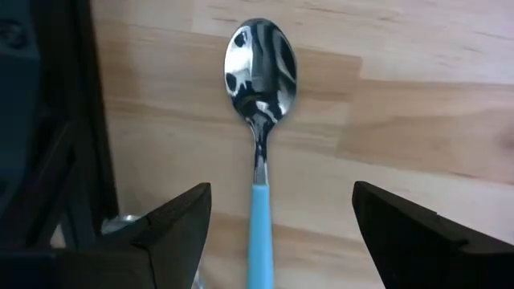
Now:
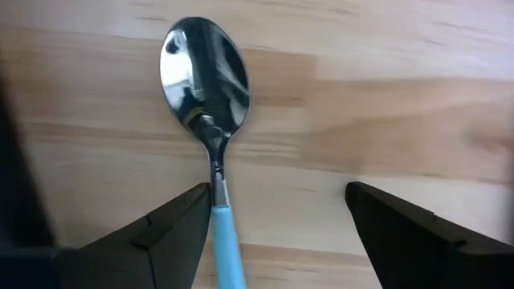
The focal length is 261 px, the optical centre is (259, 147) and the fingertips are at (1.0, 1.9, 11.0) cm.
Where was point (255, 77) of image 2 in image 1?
[305, 73]
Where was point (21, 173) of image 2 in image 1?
[101, 142]
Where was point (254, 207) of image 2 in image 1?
[289, 189]
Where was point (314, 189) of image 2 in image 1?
[347, 178]
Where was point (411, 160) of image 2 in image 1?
[442, 158]
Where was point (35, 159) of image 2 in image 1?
[112, 132]
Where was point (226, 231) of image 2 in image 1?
[261, 210]
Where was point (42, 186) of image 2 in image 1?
[113, 156]
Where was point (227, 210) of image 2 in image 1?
[265, 189]
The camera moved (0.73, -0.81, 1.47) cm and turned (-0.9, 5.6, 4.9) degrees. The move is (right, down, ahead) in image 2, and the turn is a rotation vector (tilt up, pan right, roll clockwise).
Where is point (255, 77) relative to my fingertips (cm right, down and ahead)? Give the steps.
Match in image 1: (305, 73)
Lens distortion: small
With the camera's turn undone = (305, 73) rotated by (0.9, -5.6, -4.9) degrees = (273, 67)
Shift in x = 273 − 255 = 18 px
Pixels from centre = 273 − 259 = 14 px
Depth = (focal length × move right − pixels from centre × move ahead) / shift = (261 × 0.73 − 14 × 1.47) / 18 = (190.53 − 20.58) / 18 = 169.95 / 18 = 9.4 cm
Right of the camera = (x − centre x) × depth / focal length = (255 − 259) × 9.4 / 261 = -0.1 cm
Down from the camera = (y − centre y) × depth / focal length = (77 − 147) × 9.4 / 261 = -2.5 cm
From the fingertips = (right, down, depth) − fingertips = (-0.1, -2.5, 9.4) − (1.0, 1.9, 11.0) = (-1.1, -4.4, -1.6) cm
Would closing now pinch that exact spot? no
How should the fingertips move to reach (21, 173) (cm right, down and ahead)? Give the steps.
Match in image 1: (101, 142)
Lens distortion: small
With the camera's turn undone = (101, 142) rotated by (0.9, -5.6, -4.9) degrees = (64, 153)
Shift in x = 64 − 21 = 43 px
Pixels from centre = 64 − 259 = -195 px
Depth = (focal length × move right − pixels from centre × move ahead) / shift = (261 × 0.73 − (-195) × 1.47) / 43 = (190.53 − (-286.65)) / 43 = 477.18 / 43 = 11.1 cm
Right of the camera ≈ -10.3 cm
Down from the camera ≈ 1.1 cm
From the fingertips = (right, down, depth) − fingertips = (-10.3, 1.1, 11.1) − (1.0, 1.9, 11.0) = (-11.3, -0.8, 0.1) cm
Would closing now pinch that exact spot? no
